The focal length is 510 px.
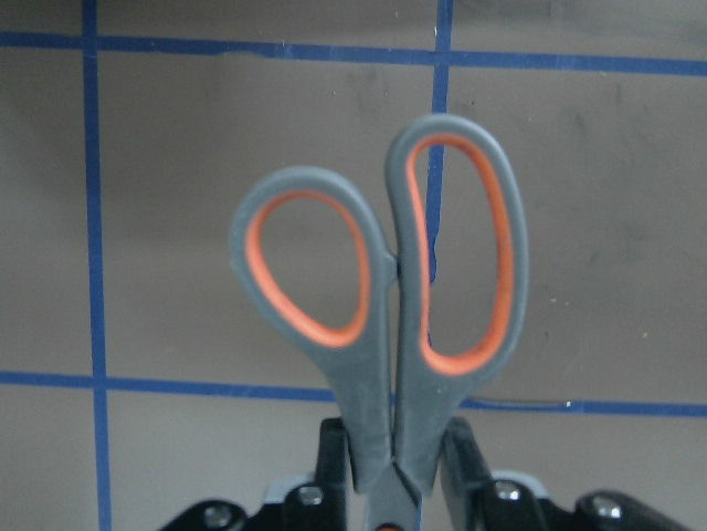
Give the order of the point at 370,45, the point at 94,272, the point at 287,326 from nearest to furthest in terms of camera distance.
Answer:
the point at 287,326
the point at 370,45
the point at 94,272

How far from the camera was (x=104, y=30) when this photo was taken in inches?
13.49

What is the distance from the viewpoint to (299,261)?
362 mm

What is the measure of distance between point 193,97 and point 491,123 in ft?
0.663

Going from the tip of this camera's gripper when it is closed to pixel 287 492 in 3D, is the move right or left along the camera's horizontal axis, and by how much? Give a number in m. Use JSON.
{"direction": "left", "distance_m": 0.027}

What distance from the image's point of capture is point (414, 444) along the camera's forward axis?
0.144 m

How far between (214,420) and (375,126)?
241 mm

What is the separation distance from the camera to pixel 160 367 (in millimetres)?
374

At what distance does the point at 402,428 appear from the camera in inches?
5.63

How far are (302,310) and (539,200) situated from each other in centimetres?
18.2

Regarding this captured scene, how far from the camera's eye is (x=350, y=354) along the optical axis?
139 mm

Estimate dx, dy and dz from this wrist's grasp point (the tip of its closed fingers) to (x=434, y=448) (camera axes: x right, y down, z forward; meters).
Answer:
(0.010, -0.007, -0.016)

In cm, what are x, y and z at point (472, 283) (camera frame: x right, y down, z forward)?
(8.3, 1.2, 36.2)

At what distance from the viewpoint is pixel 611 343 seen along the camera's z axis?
36.6cm

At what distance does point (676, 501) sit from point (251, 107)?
0.422m

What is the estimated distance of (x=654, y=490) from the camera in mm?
381

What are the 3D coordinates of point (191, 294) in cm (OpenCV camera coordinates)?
(-11.6, 2.0, 36.6)

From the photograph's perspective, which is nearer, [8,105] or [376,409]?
[376,409]

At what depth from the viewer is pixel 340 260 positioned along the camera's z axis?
36.1cm

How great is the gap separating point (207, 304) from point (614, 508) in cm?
30.9

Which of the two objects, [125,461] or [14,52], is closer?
[14,52]

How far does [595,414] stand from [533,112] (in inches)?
8.68

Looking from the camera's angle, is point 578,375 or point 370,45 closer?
point 370,45

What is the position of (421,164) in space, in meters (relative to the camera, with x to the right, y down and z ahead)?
(0.046, -0.071, 0.352)

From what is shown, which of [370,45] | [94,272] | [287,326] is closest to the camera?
[287,326]

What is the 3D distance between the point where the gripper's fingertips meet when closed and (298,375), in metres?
0.220

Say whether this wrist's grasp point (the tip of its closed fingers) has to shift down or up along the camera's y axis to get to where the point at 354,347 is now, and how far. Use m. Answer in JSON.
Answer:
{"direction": "up", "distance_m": 0.036}
